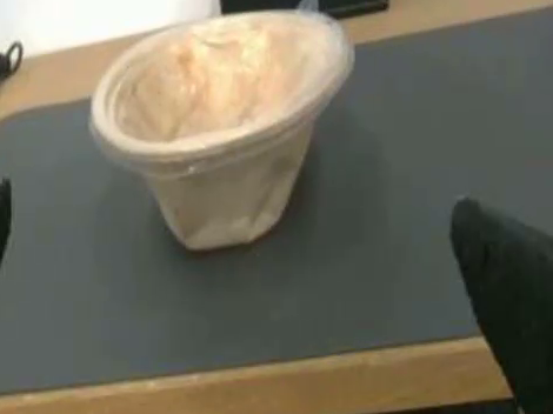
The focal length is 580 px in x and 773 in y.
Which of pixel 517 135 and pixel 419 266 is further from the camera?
pixel 517 135

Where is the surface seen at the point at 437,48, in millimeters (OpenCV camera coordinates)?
(140, -105, 539)

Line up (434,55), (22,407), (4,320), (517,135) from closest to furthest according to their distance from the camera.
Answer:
1. (22,407)
2. (4,320)
3. (517,135)
4. (434,55)

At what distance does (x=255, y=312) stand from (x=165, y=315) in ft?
0.15

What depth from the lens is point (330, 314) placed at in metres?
0.27

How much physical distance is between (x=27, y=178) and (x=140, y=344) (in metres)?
0.23

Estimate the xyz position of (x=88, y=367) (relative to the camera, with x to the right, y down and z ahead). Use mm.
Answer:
(-90, 58, 264)

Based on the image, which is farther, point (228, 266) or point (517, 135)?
point (517, 135)

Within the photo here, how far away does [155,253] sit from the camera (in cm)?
33.4

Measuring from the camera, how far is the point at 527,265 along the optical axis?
10.6cm

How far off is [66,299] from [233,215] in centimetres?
10.1

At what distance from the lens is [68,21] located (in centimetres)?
81.3

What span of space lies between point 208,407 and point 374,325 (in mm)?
79

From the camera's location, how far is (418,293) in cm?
27.8

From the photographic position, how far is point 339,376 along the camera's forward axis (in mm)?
254

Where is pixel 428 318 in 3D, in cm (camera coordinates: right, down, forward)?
(6.6, 3.7, 26.5)

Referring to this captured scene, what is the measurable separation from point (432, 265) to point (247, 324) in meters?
0.09

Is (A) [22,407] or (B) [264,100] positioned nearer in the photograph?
(A) [22,407]

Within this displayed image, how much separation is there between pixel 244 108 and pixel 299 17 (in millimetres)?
60

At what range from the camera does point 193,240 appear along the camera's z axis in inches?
12.45

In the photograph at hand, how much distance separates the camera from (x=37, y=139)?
1.698ft

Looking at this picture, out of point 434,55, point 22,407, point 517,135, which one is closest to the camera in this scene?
point 22,407

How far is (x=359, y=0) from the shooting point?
682mm
